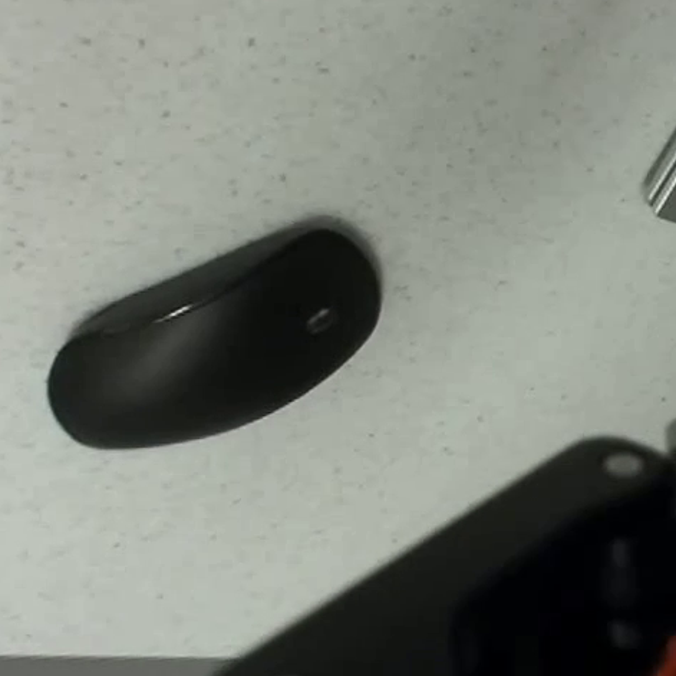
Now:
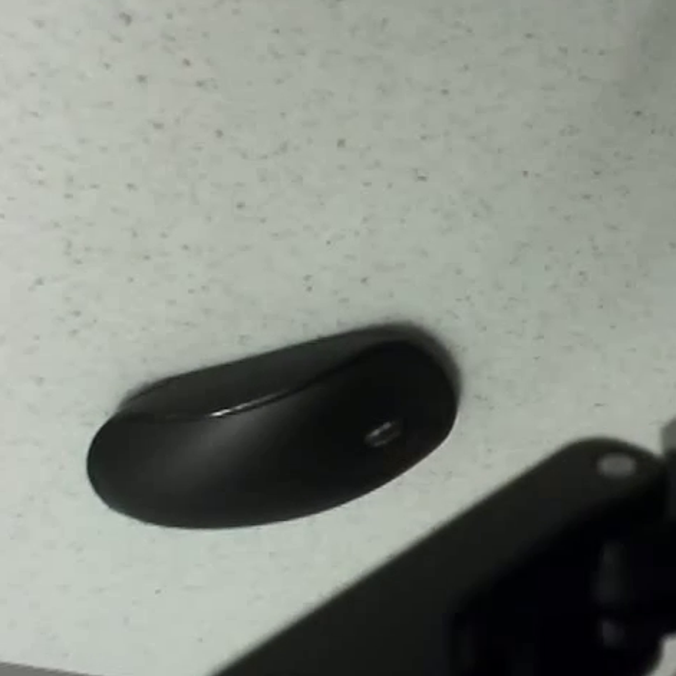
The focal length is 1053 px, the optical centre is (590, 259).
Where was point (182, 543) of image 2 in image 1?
[137, 485]
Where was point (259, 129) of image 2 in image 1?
[176, 36]
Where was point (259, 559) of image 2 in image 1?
[210, 493]
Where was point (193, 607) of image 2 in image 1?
[150, 559]
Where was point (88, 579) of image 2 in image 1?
[46, 541]
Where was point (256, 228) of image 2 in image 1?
[181, 136]
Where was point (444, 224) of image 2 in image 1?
[347, 114]
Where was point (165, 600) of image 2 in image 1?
[123, 555]
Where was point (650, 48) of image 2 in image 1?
out of view
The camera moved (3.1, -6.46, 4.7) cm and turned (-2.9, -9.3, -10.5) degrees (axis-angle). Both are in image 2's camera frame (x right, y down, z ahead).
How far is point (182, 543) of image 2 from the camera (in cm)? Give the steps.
Same point in image 1: (137, 485)
Lens distortion: small
Corrected for the turn = (137, 485) rotated by (2.9, 9.3, 10.5) degrees = (304, 353)
Parallax in y = 353 - 543 = -190 px
Pixels from centre = 353 - 259 = 94 px
Depth = (focal length * move down - pixels from centre * move ahead) / parallax = (1053 * (-6.46) - 94 * 4.7) / (-190) = (-6802.38 - 441.8) / (-190) = -7244.18 / (-190) = 38.1 cm
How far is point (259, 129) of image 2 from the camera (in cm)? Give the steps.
Same point in image 1: (176, 36)
Lens distortion: small
Corrected for the turn = (176, 36) rotated by (2.9, 9.3, 10.5) degrees = (408, -63)
Parallax in y = -63 - 129 = -192 px
Pixels from centre = -63 - 259 = -322 px
Depth = (focal length * move down - pixels from centre * move ahead) / parallax = (1053 * (-6.46) - (-322) * 4.7) / (-192) = (-6802.38 - (-1513.4)) / (-192) = -5288.98 / (-192) = 27.5 cm
